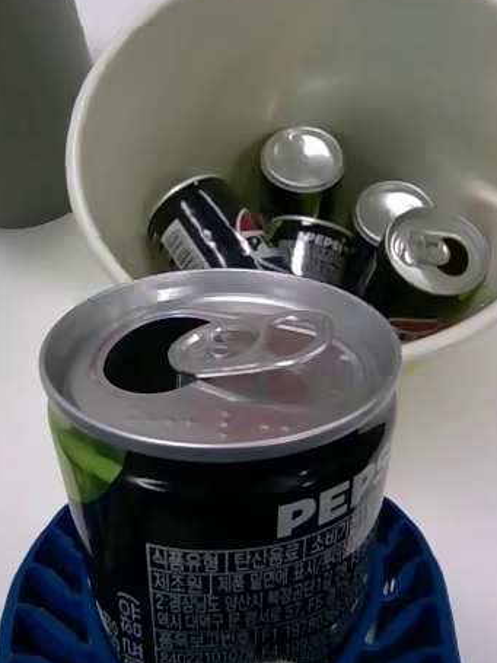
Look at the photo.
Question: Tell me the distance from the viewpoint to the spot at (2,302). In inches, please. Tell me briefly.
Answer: 18.2in.

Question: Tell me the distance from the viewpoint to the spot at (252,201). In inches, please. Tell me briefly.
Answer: 15.0in.

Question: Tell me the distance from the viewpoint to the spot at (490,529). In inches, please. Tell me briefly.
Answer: 15.1in.

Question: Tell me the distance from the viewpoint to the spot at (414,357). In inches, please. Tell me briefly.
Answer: 7.5in.

